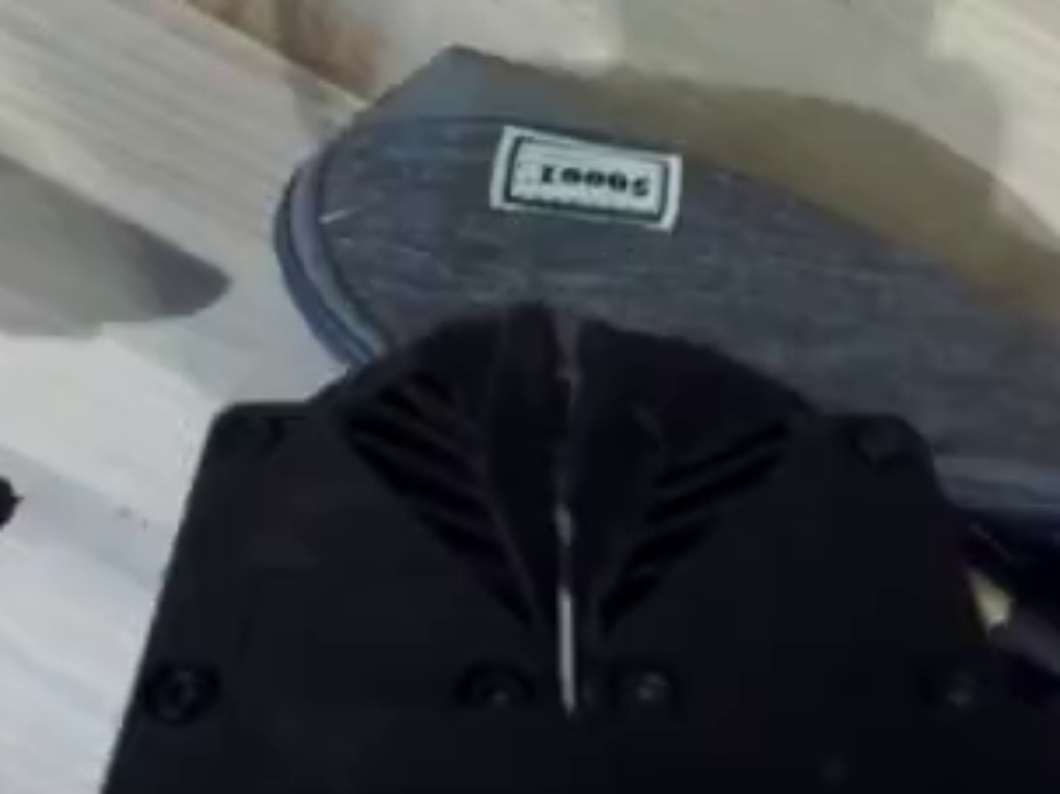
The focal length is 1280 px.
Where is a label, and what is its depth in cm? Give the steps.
Pixel: (561, 176)
Edge pixels: (494, 166), (677, 196)
Apparent size = sqrt((677 - 494)**2 + (196 - 166)**2) = 185 px
True size ~ 3.7 cm
Distance = focal length * true size / apparent size = 1280 * 3.7 / 185 = 25.6 cm
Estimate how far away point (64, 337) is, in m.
0.329
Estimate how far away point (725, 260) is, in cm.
24.5
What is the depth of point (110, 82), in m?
0.302
